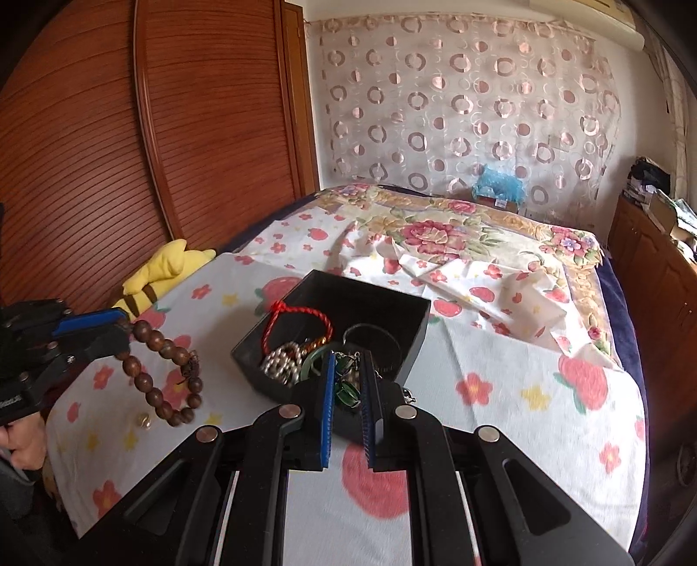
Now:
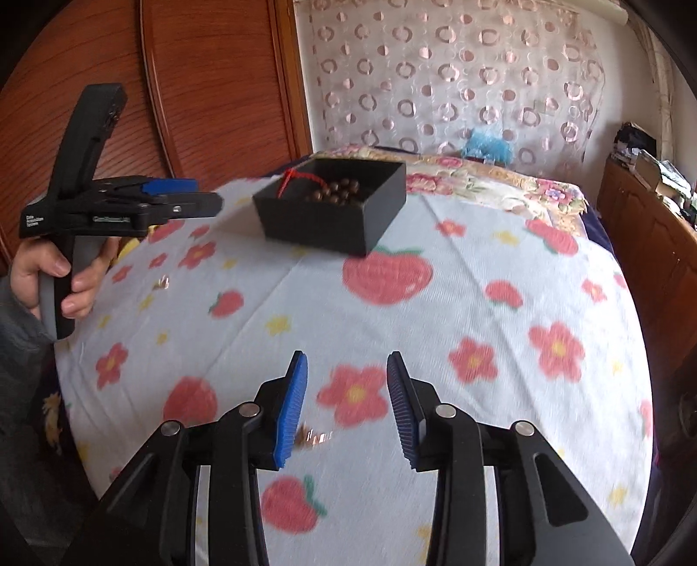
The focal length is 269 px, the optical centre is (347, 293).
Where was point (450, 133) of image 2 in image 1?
[462, 169]
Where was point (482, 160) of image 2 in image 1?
[494, 200]
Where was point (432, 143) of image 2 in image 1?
[442, 180]
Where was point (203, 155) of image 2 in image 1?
[199, 196]
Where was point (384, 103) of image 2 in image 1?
[395, 135]
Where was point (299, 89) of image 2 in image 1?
[306, 117]
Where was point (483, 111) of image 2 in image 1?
[497, 146]
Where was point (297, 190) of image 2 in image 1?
[289, 324]
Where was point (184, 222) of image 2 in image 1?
[164, 317]
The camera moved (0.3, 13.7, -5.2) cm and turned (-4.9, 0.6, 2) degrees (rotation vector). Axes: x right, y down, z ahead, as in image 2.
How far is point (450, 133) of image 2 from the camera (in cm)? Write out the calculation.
In image 1: (462, 169)
Lens distortion: too large to triangulate
Depth ~ 166.2 cm
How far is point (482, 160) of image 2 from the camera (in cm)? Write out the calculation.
In image 1: (494, 200)
Lens distortion: too large to triangulate
Depth ~ 153.6 cm
